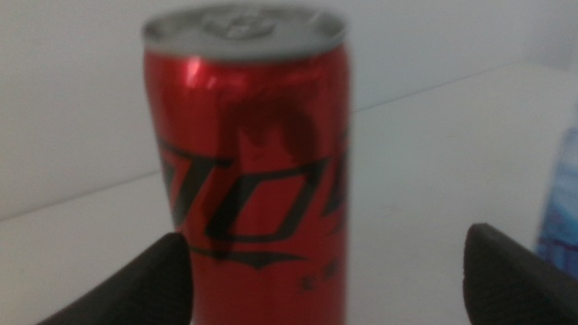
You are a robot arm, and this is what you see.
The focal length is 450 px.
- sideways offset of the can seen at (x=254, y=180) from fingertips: left 0.04 meters
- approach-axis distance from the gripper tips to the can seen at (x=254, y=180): 0.12 meters
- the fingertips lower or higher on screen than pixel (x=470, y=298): higher
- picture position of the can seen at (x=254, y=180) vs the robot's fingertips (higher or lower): higher
